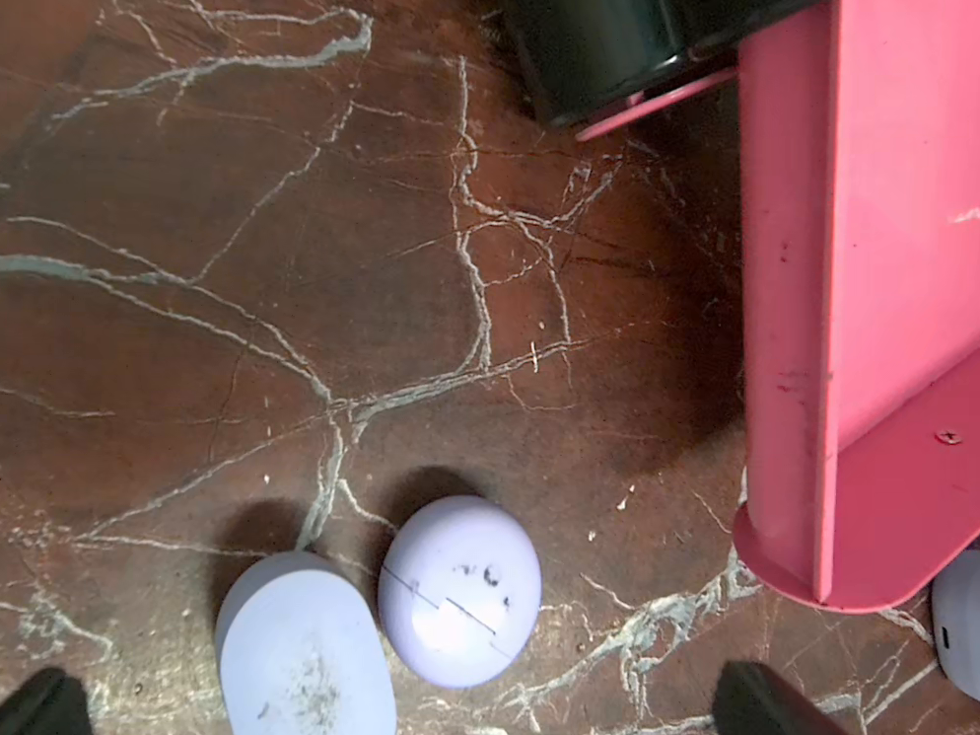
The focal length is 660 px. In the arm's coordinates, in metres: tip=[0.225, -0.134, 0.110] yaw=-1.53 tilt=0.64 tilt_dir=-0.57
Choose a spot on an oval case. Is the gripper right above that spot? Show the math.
Oval case: pixel (306, 686)
Where the gripper would land: (263, 524)
Error right in the picture ≈ 0.006 m
Error up in the picture ≈ -0.031 m
Picture right, in the arm's axes = (cos(yaw), sin(yaw)) = (cos(-1.53), sin(-1.53)) = (0.041, -0.999)
Picture up, in the arm's axes = (-sin(yaw), cos(yaw)) = (0.999, 0.041)
Move = error right × picture right + error up × picture up = 0.006 × (0.041, -0.999) + (-0.031) × (0.999, 0.041) = (-0.031, -0.007) m
Goal = tip + move = (0.225, -0.134) + (-0.031, -0.007) = (0.194, -0.141) m
Distance to move = √((-0.031)² + (-0.007)²) = 0.032 m
Lined up (within 0.02 m)? 0.032 ≥ 0.02, so no
